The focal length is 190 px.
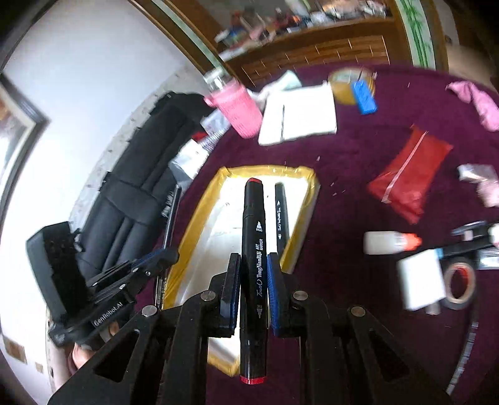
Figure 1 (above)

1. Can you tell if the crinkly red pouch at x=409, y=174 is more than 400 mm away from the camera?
No.
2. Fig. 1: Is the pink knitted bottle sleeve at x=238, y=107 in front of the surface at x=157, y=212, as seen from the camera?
Yes.
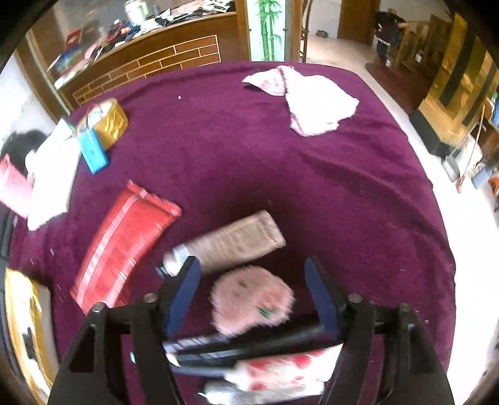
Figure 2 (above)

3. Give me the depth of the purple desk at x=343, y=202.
Approximately 181 mm.
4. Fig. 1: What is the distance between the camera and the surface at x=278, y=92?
Approximately 448 mm.
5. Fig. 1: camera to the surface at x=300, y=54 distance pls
Approximately 799 mm.
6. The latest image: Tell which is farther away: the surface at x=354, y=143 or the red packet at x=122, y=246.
The surface at x=354, y=143.
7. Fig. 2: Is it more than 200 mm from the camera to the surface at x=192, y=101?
Yes.
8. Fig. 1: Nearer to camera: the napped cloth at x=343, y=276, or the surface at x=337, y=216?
The napped cloth at x=343, y=276.
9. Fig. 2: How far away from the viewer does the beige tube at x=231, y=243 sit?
Approximately 161 mm.
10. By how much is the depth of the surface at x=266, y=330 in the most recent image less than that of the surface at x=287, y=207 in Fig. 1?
152 mm.
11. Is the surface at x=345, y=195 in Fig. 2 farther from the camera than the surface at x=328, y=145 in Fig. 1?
No.
